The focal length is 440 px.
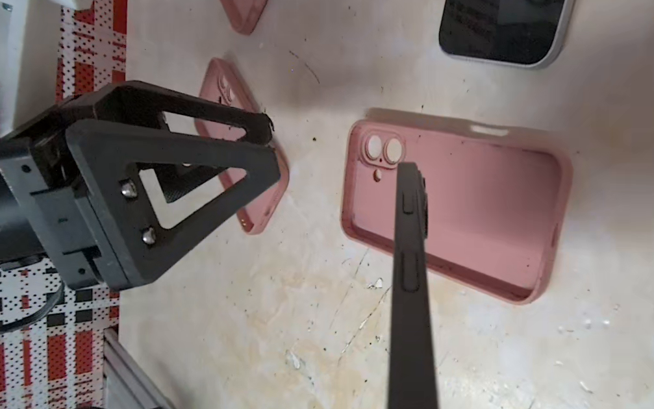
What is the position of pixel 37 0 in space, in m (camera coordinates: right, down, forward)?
(-0.112, -0.074, 0.211)

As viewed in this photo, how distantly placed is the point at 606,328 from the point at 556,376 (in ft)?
0.11

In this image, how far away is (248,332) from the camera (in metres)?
0.42

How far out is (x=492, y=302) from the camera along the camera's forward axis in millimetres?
221

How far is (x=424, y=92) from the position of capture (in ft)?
0.86

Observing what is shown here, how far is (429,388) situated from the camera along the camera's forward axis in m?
0.07

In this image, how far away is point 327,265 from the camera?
13.01 inches

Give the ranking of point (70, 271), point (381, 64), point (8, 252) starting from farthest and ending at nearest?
point (381, 64) → point (8, 252) → point (70, 271)

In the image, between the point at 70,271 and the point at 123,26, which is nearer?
the point at 70,271

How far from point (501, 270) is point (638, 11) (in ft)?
0.41

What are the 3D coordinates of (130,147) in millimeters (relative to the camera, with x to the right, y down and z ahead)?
(-78, -20, 203)

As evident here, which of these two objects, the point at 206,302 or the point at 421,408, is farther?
the point at 206,302

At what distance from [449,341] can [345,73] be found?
0.606 feet

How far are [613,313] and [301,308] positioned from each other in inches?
9.33

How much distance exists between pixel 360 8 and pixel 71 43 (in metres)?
0.51

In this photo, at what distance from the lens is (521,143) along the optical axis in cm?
21.1

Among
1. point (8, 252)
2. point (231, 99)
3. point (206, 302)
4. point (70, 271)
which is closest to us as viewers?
point (70, 271)

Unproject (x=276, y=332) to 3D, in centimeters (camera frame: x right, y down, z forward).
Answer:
(-4.0, 10.5, 38.2)

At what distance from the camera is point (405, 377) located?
0.07 meters

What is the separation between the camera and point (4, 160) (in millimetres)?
196

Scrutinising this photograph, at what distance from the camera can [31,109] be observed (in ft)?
0.74

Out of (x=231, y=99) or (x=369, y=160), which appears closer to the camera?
(x=369, y=160)

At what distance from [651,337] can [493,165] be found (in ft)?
0.35
